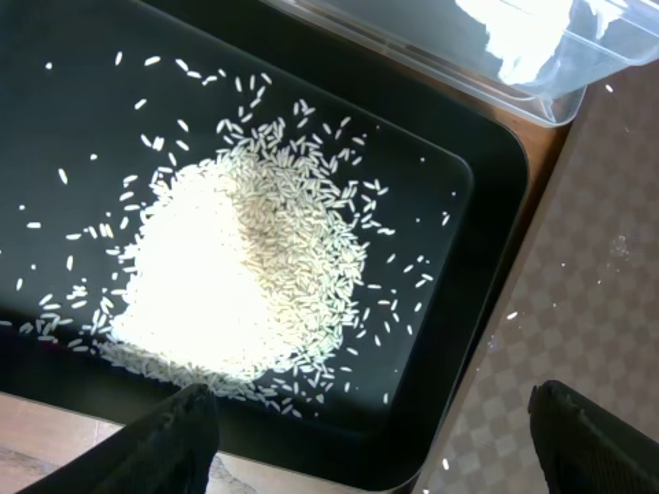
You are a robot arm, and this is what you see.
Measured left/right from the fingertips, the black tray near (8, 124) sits 16.3 cm to the left.
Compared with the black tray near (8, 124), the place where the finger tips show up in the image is lower.
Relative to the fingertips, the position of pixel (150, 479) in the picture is lower.
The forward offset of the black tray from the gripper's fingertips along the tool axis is 13.2 cm.
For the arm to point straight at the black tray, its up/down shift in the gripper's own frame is 3.4 cm up.
